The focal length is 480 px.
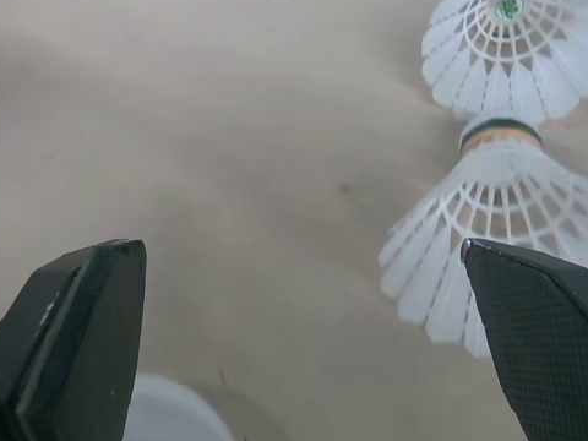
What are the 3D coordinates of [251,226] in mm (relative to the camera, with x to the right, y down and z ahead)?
(-14, 2, 155)

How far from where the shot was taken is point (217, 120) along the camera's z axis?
18.6 cm

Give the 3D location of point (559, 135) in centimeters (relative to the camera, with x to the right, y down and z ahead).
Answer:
(9.2, -3.0, 17.2)

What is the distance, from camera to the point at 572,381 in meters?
0.07

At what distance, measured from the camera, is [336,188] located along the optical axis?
0.17 metres

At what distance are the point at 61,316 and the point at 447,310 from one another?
0.331ft

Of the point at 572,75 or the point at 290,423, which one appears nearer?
the point at 290,423

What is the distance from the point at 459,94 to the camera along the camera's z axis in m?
0.18

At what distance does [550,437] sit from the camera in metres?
0.08

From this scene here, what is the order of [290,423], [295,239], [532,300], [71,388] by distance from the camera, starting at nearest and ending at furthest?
1. [71,388]
2. [532,300]
3. [290,423]
4. [295,239]

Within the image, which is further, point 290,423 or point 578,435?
point 290,423

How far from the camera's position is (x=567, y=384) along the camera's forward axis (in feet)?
0.24

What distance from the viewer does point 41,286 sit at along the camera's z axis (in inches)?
2.67

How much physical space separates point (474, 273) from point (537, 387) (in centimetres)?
2.7

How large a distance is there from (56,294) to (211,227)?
0.297 ft

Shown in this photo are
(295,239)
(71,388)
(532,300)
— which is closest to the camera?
(71,388)

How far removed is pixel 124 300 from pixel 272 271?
0.07m

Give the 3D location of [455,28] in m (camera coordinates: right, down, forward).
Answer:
(0.060, -0.072, 0.180)

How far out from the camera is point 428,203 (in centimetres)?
14.6

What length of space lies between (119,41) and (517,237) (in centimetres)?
19.5

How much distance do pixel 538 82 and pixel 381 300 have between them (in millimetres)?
102

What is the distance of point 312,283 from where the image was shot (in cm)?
14.2
